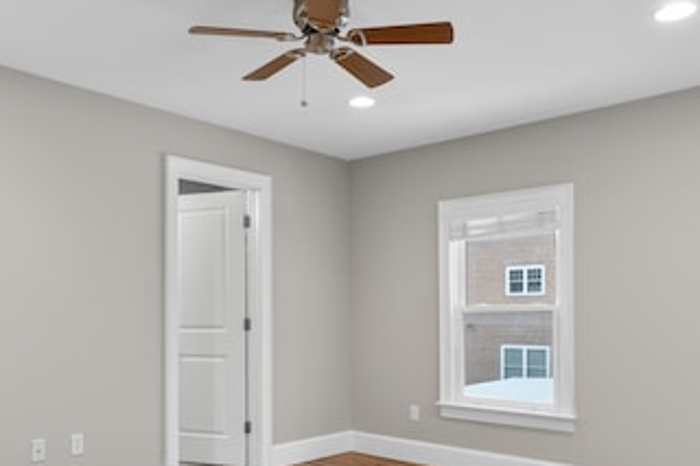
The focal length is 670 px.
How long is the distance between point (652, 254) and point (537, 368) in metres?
1.12

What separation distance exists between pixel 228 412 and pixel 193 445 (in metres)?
0.44

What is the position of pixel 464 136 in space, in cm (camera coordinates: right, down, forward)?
(86, -71, 537)

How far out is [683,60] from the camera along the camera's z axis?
389 centimetres

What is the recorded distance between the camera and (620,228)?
178 inches

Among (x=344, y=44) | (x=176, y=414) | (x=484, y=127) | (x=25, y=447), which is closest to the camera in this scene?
(x=344, y=44)

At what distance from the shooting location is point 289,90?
13.8 feet

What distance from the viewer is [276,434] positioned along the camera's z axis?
5.12 metres

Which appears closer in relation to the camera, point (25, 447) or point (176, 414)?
point (25, 447)

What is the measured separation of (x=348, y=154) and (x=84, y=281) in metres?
2.64

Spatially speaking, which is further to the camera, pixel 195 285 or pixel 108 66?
pixel 195 285

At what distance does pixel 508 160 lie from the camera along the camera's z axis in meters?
5.11

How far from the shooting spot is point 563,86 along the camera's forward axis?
14.0 ft

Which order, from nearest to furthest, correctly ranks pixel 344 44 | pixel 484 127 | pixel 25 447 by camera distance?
pixel 344 44
pixel 25 447
pixel 484 127

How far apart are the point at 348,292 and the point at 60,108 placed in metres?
2.87

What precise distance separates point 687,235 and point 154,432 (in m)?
3.57

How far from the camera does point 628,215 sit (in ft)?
14.8

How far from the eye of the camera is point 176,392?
4371 mm

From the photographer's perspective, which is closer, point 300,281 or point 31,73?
point 31,73

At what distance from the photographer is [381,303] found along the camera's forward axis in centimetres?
574

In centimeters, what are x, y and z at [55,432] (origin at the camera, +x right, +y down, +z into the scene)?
(-174, 117, 376)

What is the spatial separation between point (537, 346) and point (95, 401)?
3.06 meters

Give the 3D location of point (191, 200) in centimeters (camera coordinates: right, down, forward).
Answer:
(-128, -25, 541)
